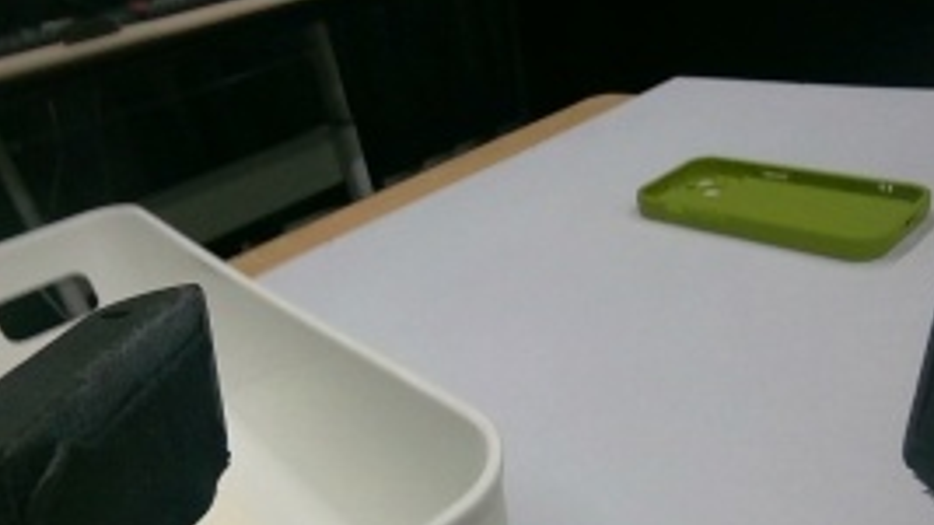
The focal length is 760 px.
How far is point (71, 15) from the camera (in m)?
1.505
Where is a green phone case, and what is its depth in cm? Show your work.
Pixel: (837, 215)
Endpoints: (642, 189), (913, 224)
Apparent span = sqrt((913 - 642)**2 + (224 - 189)**2) = 273 px
Actual span ~ 15.9 cm
Distance from the camera = focal length * actual span / apparent span = 760 * 15.9 / 273 = 44.3 cm
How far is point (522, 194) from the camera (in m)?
0.538
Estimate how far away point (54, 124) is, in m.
1.717
